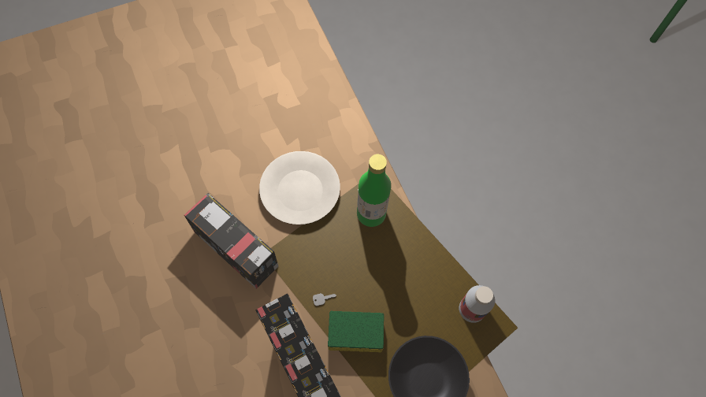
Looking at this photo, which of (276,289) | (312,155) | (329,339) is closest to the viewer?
(329,339)

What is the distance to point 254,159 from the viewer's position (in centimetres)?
131.5

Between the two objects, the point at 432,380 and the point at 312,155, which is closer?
the point at 432,380

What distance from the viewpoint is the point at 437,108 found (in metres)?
2.298

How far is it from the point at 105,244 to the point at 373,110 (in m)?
1.265

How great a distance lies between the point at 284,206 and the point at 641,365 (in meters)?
1.337

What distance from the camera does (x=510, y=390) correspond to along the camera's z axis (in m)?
1.903

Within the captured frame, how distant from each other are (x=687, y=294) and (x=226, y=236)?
1614 mm

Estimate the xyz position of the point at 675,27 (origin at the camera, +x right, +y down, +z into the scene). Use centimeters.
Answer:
(127.8, -67.9, 247.0)

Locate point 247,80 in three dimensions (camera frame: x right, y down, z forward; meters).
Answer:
(-0.235, -0.263, 1.392)

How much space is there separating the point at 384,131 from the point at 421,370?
1.241 metres

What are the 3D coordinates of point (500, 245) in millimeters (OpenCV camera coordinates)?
(495, 157, 2090)

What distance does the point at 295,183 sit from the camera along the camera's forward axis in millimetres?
1290

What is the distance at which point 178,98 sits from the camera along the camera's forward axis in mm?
1370

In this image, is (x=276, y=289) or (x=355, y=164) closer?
(x=276, y=289)

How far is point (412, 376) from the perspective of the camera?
1.140m

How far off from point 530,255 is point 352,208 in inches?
39.87

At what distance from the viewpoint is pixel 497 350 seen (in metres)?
1.950

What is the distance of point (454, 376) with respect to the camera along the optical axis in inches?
44.59

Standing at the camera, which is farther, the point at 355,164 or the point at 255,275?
the point at 355,164

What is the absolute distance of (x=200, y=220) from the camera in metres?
1.158

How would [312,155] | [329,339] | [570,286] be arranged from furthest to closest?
1. [570,286]
2. [312,155]
3. [329,339]

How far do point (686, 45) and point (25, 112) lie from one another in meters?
2.324
